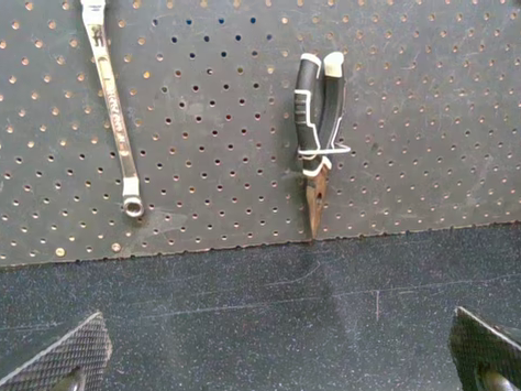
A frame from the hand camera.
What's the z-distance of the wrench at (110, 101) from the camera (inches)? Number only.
11.3

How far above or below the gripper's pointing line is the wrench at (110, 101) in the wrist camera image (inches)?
0.6 up

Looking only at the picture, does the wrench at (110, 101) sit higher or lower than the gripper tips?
higher

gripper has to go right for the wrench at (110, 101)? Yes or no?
no

